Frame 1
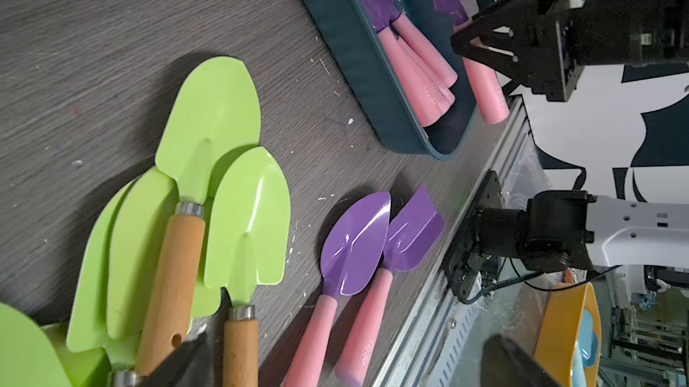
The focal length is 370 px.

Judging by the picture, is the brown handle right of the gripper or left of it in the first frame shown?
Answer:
Left
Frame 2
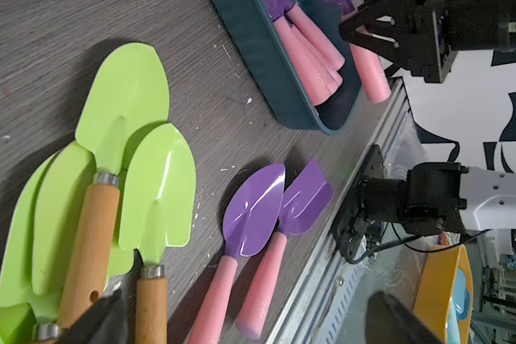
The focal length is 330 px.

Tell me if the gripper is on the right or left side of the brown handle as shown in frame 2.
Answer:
Right
